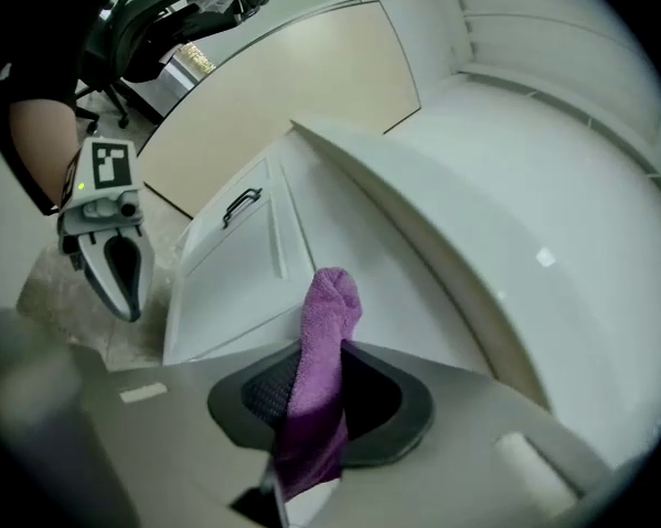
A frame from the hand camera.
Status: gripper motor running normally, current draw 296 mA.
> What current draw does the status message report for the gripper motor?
296 mA
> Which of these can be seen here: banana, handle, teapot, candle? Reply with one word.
Handle
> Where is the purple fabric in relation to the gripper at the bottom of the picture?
Held between its jaws
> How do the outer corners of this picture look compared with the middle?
Darker, with black corners
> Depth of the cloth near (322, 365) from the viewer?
roughly 8.4 cm
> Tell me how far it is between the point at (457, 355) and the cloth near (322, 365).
roughly 9.1 cm
